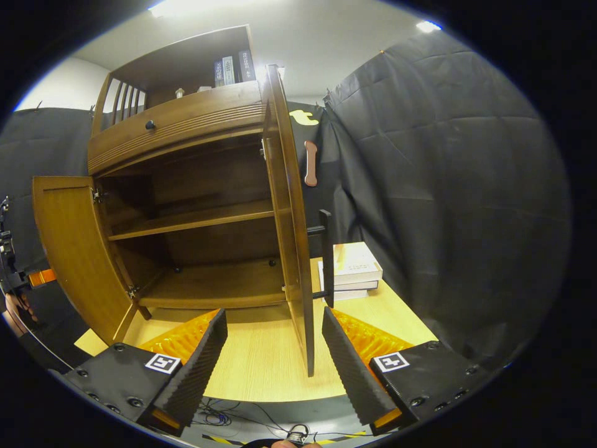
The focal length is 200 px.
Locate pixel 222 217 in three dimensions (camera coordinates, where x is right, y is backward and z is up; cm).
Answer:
(-16.8, -41.7, 1.7)

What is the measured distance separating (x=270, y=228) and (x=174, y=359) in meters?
0.682

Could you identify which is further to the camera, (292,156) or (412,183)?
(412,183)

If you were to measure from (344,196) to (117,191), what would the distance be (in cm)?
121.4

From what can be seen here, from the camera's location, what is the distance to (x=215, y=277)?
639mm

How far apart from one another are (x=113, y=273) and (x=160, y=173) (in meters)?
0.453

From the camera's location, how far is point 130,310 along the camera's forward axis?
40.6cm

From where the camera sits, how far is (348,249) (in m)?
0.763

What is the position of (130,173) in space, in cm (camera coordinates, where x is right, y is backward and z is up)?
(-55.9, -47.2, 20.2)

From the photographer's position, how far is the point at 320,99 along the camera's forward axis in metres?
1.396

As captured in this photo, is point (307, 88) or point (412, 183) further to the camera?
point (307, 88)

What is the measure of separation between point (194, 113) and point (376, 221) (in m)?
1.047

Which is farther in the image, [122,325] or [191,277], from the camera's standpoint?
[191,277]

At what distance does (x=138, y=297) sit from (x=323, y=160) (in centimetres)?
130.0

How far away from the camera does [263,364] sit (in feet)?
1.183

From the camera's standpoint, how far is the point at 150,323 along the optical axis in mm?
459

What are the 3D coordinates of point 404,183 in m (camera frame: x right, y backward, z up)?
(0.498, -0.816, 0.211)

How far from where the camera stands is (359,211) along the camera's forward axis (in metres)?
1.209

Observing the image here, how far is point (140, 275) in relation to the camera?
50.2 cm

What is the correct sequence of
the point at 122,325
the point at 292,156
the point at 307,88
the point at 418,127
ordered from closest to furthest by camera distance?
the point at 292,156 < the point at 122,325 < the point at 418,127 < the point at 307,88

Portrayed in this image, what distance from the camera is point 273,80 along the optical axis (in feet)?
0.448

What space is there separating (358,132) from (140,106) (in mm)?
1154

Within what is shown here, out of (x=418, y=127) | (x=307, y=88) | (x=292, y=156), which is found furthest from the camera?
(x=307, y=88)
